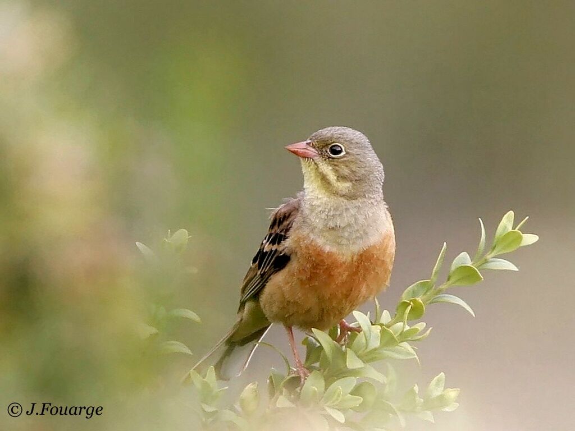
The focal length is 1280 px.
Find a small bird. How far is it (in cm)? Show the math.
Position in the image: (319, 245)
Edge pixels: (218, 367), (368, 140)
Size in pixels = √((368 - 218)² + (367 - 140)²) = 272 px
Actual size ≈ 12.3 cm
Depth = focal length · actual size / size in pixels = 1280 · 12.3 / 272 = 57.9 cm
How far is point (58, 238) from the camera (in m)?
0.283
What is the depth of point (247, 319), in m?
0.604
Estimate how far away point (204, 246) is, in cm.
31.3
